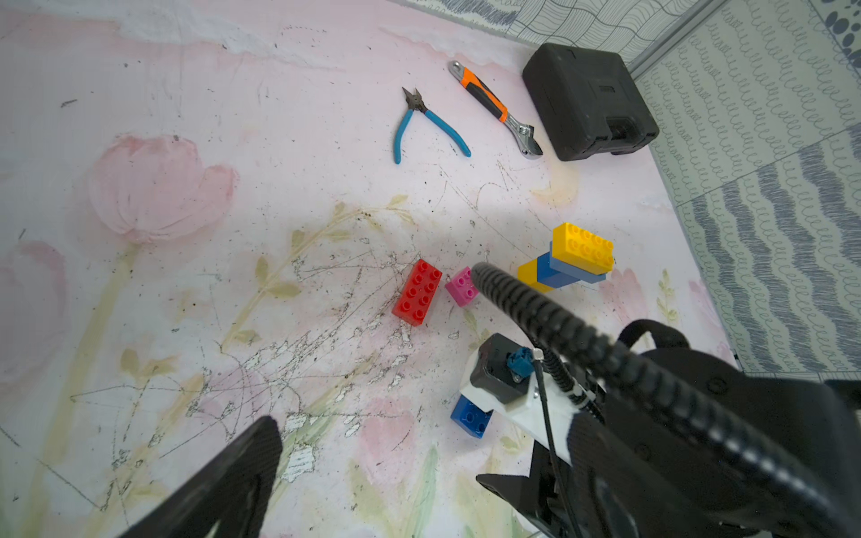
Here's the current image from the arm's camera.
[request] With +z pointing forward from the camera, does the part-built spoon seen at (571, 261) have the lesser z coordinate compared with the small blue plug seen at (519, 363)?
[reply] no
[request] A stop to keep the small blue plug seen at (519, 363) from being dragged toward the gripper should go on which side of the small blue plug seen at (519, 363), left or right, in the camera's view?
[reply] left
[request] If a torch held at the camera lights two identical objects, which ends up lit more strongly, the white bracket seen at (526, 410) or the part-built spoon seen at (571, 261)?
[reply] the white bracket
